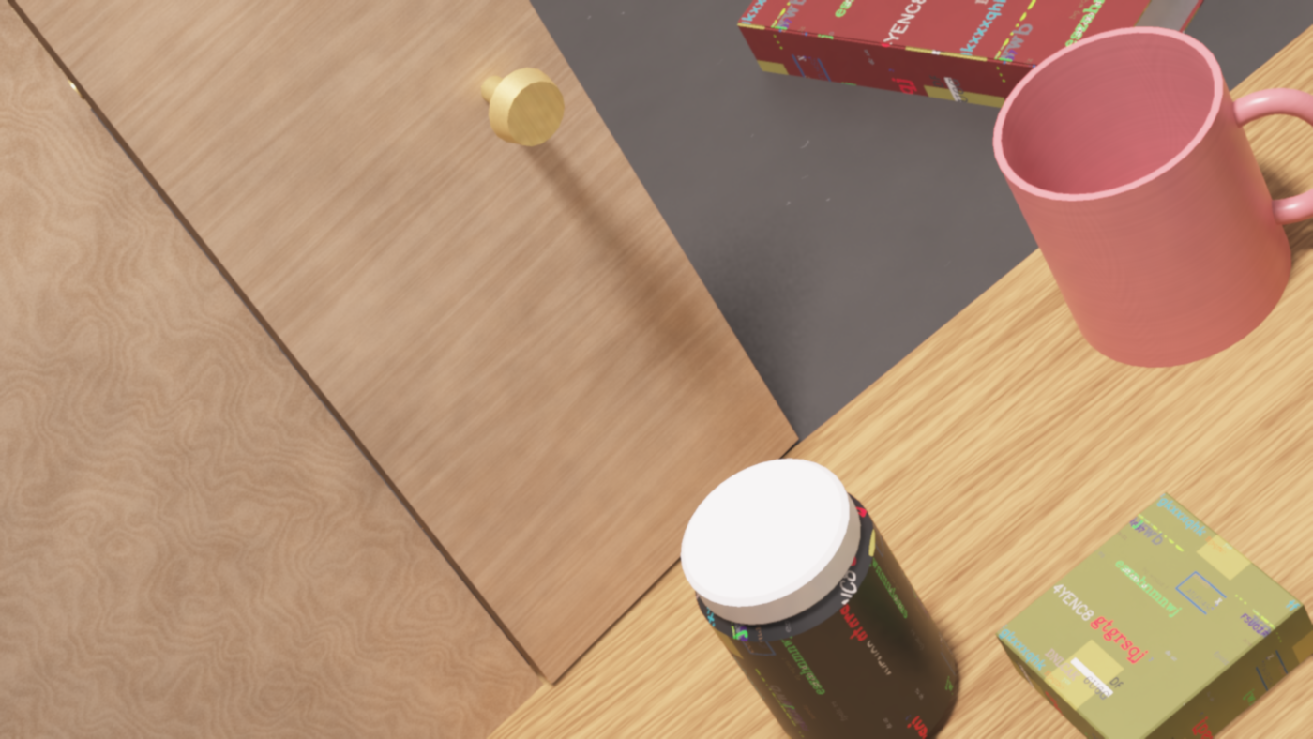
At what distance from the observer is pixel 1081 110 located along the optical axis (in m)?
1.122

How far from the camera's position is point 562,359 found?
3.515 ft

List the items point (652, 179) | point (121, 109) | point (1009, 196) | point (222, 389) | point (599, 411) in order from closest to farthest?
1. point (121, 109)
2. point (222, 389)
3. point (599, 411)
4. point (1009, 196)
5. point (652, 179)

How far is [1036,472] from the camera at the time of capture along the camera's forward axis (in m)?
1.103

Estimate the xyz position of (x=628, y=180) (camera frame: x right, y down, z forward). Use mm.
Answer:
(-10, -71, 1057)

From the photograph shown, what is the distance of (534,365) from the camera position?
1064 millimetres

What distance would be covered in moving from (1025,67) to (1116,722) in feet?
1.138

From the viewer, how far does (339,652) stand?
1.072m

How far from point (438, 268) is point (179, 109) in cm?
12.9

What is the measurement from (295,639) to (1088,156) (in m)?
0.371

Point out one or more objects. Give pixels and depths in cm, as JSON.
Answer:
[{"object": "jar", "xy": [816, 607], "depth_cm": 98.0}]

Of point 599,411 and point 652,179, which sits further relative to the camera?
point 652,179

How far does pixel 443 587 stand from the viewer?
1.088m

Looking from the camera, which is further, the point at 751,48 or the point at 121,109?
the point at 751,48

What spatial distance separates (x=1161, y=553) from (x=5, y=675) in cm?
41.5

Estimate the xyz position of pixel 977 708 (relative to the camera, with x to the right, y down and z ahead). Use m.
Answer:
(0.119, 0.126, 1.042)

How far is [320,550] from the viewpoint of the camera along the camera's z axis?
104.6 cm

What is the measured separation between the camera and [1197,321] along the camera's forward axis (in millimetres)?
1090
